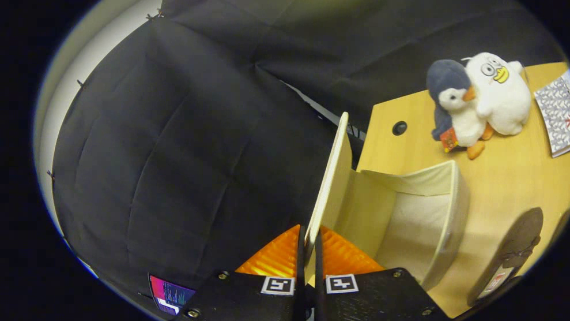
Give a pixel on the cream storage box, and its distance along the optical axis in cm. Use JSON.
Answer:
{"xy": [442, 217], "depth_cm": 26.3}

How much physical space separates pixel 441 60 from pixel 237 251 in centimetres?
104.7

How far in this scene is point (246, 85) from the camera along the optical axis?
79.9cm

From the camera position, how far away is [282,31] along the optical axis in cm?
55.9

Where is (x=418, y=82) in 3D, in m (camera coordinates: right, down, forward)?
(0.459, -0.313, 0.487)

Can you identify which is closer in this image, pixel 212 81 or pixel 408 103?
pixel 408 103

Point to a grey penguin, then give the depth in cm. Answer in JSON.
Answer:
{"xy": [454, 103], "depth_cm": 20.4}

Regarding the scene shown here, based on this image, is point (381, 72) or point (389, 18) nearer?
point (389, 18)

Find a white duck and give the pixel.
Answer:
(500,90)

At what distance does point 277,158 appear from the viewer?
88.2 centimetres

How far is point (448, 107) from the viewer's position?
0.737 feet

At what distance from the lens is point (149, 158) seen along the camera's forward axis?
64.0cm

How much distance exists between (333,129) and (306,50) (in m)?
0.52

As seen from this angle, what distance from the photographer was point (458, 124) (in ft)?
0.78

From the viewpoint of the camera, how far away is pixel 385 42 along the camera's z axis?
0.42m

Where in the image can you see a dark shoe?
(514, 249)

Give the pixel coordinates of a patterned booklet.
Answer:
(561,114)

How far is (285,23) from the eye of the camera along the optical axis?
514 mm

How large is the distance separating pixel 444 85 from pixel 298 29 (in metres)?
0.56

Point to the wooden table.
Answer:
(512, 177)

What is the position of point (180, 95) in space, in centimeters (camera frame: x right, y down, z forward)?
(-46.6, -30.9, 69.0)

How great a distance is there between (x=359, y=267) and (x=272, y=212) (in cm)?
82.9

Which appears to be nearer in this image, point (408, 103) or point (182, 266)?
point (408, 103)
